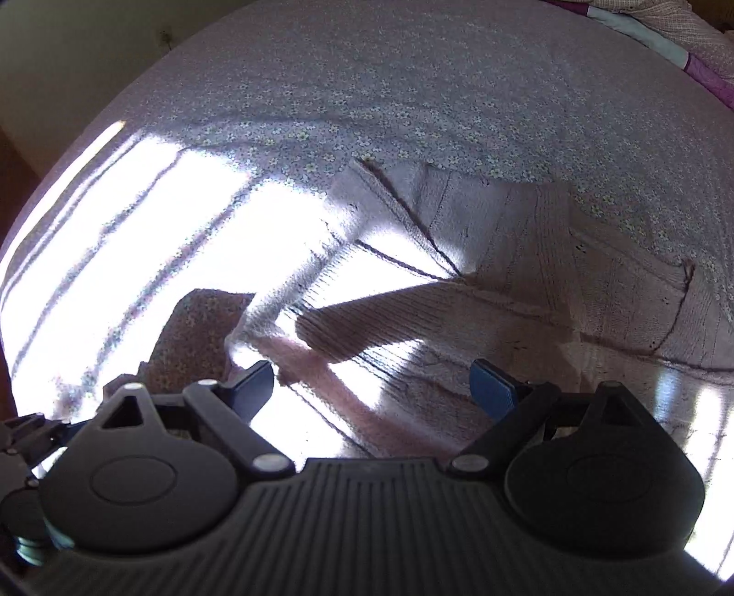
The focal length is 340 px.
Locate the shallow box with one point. Shallow box not found
Locate a pale pink knitted cardigan and estimate the distance from the camera (cm). <528, 256>, 22.7cm
Which has more distance from the camera: pixel <627, 239> or pixel <151, 230>? pixel <151, 230>
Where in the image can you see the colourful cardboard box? Not in frame
